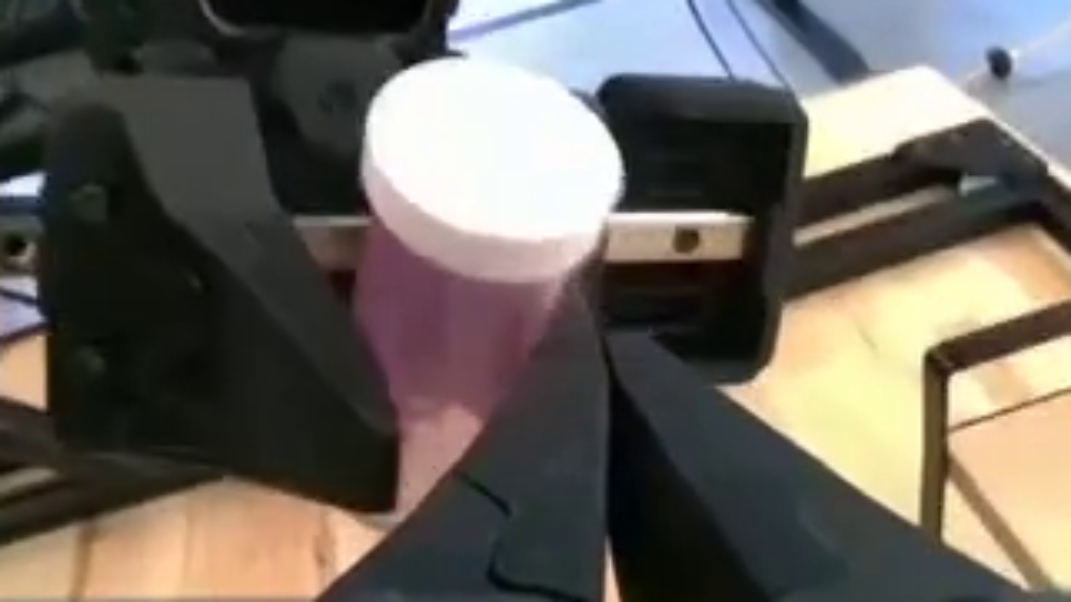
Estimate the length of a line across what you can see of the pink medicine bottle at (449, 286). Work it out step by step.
True span ~ 2.5 cm
Endpoints: (358, 281), (564, 294)
Span in pixels = sqrt((564 - 358)**2 + (294 - 281)**2) = 206 px
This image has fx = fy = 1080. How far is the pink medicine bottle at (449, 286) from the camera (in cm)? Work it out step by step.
Distance from the camera = focal length * true span / span in pixels = 1080 * 2.5 / 206 = 13.1 cm
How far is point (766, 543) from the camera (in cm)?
6.4
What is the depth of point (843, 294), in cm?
57.2
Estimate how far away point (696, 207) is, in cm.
20.0
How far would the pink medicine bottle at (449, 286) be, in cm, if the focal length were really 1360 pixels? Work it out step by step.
Distance from the camera = focal length * true span / span in pixels = 1360 * 2.5 / 206 = 16.5 cm
